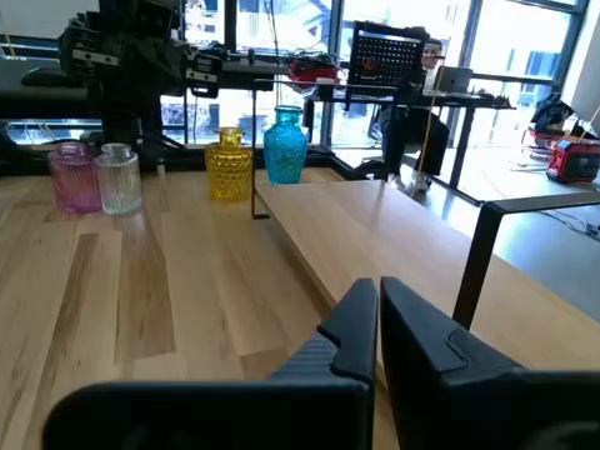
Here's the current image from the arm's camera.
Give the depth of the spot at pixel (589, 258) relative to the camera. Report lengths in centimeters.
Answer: It's 238.3 cm away.
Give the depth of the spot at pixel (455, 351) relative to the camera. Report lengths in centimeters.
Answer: It's 6.3 cm away.
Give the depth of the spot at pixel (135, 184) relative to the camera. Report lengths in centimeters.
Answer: It's 56.3 cm away.
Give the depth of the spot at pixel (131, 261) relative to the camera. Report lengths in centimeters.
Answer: It's 44.6 cm away.
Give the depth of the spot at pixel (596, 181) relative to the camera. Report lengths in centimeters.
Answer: It's 380.0 cm away.
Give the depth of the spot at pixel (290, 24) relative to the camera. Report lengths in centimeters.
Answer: It's 349.6 cm away.
